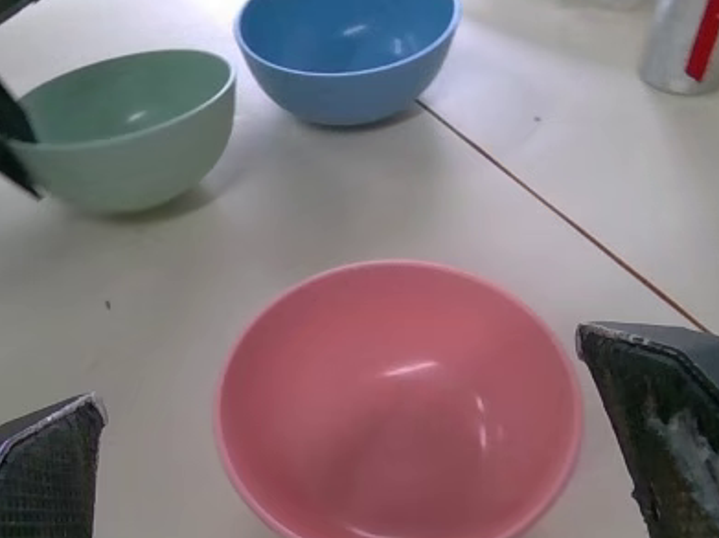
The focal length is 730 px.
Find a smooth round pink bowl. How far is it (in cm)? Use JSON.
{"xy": [399, 410], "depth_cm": 29.8}
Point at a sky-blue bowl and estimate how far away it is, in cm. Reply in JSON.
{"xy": [350, 35], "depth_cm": 49.9}
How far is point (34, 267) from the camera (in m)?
0.393
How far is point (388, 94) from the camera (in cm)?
41.7
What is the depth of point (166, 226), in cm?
40.0
